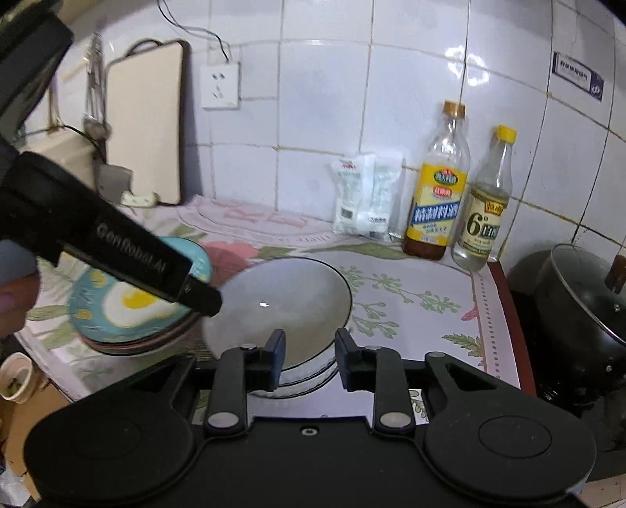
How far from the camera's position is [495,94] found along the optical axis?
12.91 inches

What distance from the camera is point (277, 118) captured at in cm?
47.3

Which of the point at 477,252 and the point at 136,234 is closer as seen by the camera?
the point at 136,234

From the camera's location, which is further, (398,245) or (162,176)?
(162,176)

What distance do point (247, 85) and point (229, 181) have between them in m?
0.208

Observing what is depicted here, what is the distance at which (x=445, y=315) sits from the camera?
1.200ft

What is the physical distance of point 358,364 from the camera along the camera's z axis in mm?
99

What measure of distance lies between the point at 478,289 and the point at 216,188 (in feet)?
1.807

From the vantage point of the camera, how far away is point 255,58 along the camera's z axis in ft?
1.350

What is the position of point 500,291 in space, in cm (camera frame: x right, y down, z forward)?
(31.8, 3.2, 40.9)

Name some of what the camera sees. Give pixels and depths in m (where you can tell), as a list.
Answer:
- white bag (363, 195): 0.466 m
- cutting board (148, 125): 0.504 m
- black lidded pot (587, 305)

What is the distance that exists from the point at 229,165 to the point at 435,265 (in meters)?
0.441

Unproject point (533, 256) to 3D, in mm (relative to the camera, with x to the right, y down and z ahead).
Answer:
(440, -31, 449)

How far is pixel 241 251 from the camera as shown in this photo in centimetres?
45.7

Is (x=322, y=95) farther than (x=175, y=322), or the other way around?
(x=322, y=95)

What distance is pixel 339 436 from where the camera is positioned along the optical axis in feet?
0.178

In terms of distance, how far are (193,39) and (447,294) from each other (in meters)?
0.657

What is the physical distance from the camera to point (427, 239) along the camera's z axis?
1.478ft
